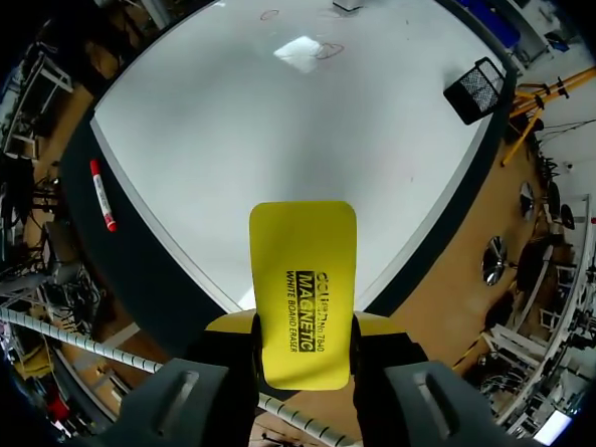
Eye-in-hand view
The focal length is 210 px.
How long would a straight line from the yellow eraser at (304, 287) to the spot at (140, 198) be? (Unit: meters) 0.272 meters
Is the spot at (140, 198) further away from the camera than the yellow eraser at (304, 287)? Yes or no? Yes
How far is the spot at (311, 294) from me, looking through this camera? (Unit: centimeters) 8.5 centimeters
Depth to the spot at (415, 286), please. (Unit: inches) 9.8 inches
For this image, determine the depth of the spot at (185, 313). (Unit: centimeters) 23.8 centimeters
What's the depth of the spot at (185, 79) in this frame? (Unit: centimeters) 23.1 centimeters
